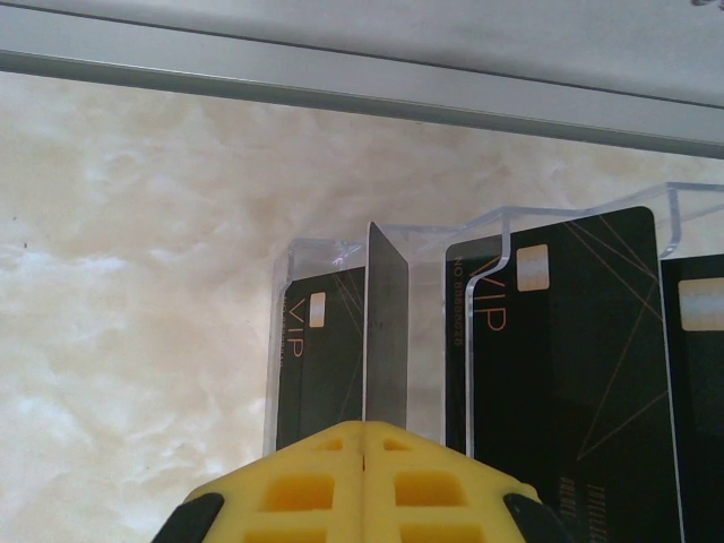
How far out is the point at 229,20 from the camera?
191 millimetres

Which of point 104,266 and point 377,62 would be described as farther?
point 377,62

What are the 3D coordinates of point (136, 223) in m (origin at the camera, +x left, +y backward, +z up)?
(0.082, -0.161, 0.019)

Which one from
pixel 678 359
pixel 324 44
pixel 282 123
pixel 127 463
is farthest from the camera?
pixel 324 44

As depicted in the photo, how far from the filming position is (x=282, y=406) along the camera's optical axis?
0.497 feet

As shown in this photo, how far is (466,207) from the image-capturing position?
7.29 inches

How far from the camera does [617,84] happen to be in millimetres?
228

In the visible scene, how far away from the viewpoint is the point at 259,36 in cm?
20.1

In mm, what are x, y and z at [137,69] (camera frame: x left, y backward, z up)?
(95, -186, 87)

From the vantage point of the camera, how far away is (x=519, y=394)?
10.6 cm

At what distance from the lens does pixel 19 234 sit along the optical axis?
15.4cm

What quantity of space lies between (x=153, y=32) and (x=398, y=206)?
0.130m

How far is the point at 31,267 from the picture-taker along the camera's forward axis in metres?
0.153

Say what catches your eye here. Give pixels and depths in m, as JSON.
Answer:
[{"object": "tabletop", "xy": [137, 283], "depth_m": 0.158}]

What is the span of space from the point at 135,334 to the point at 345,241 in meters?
0.081

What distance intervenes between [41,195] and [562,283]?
172 mm

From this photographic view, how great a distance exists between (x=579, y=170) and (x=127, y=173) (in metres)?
0.188

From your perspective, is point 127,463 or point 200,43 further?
point 200,43
